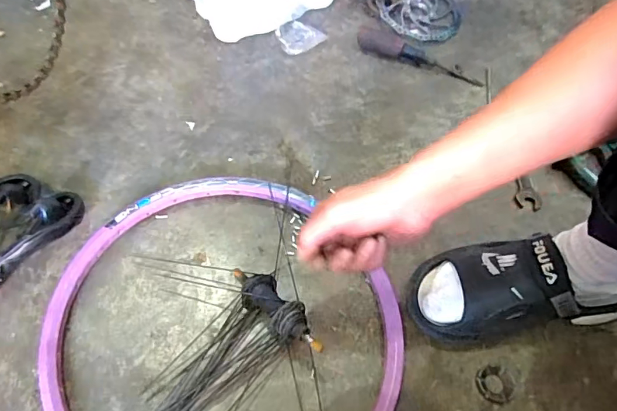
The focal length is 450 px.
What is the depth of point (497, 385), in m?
0.51
